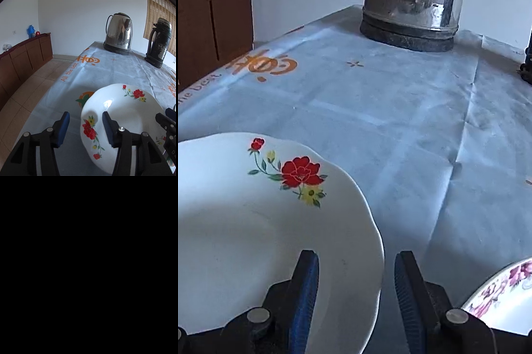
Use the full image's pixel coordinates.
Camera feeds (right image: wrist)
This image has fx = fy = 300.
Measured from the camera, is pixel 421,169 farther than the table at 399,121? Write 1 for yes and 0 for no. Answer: 0
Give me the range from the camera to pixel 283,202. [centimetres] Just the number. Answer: 17.1
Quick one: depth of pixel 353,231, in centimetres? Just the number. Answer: 14.0
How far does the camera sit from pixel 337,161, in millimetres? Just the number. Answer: 218
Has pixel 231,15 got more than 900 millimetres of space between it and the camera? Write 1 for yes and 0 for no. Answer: 1
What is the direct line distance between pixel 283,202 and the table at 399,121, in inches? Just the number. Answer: 5.5
